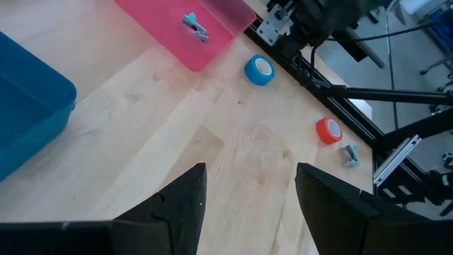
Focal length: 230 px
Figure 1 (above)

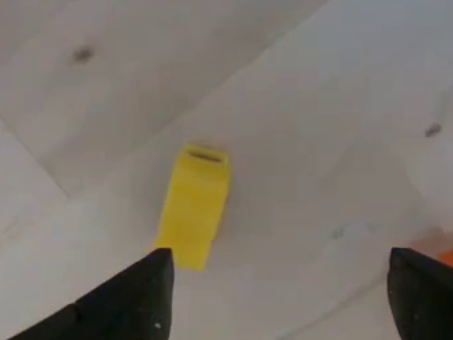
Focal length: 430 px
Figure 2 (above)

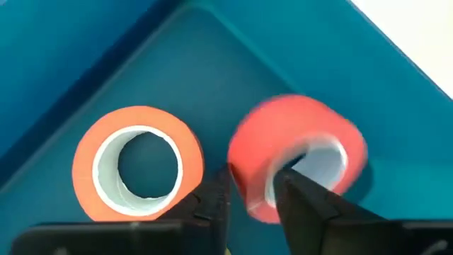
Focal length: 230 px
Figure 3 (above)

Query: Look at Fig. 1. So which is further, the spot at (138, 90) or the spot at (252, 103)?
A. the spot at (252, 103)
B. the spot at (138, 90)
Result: A. the spot at (252, 103)
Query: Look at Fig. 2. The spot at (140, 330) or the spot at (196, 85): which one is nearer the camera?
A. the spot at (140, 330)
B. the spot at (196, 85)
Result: A. the spot at (140, 330)
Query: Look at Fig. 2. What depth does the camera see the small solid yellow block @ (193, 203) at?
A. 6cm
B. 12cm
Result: B. 12cm
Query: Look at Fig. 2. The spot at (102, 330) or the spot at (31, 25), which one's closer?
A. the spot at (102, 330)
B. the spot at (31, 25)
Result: A. the spot at (102, 330)
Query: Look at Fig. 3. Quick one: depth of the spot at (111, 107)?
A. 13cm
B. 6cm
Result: A. 13cm
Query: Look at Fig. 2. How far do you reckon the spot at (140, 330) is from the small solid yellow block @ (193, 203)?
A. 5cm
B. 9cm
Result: A. 5cm
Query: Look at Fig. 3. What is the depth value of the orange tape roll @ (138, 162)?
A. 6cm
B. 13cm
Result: B. 13cm
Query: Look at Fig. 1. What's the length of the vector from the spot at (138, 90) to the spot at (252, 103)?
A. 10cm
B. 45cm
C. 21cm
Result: C. 21cm
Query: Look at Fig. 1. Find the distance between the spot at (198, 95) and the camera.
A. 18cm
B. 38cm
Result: B. 38cm
